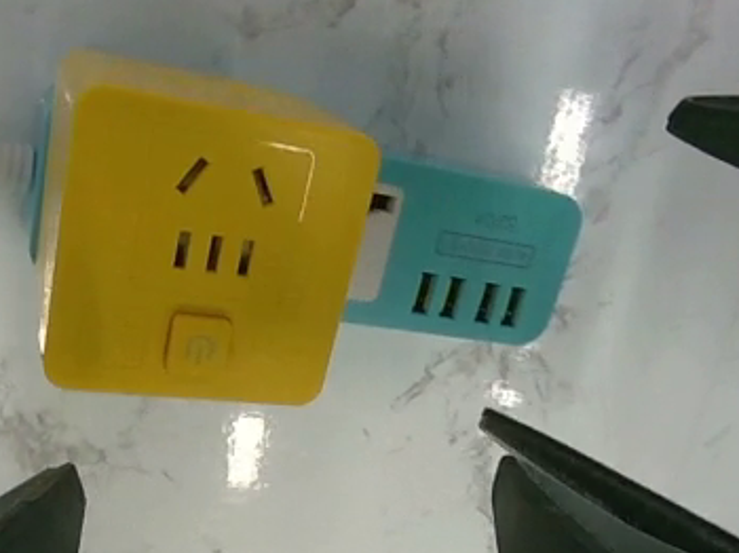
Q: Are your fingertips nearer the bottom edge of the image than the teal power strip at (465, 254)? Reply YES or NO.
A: YES
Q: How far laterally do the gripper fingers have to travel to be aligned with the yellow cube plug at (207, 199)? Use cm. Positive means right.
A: -1.4
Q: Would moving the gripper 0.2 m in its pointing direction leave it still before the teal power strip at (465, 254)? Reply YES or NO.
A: NO
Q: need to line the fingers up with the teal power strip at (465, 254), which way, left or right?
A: right
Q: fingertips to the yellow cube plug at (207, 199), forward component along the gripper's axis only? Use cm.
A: 4.4
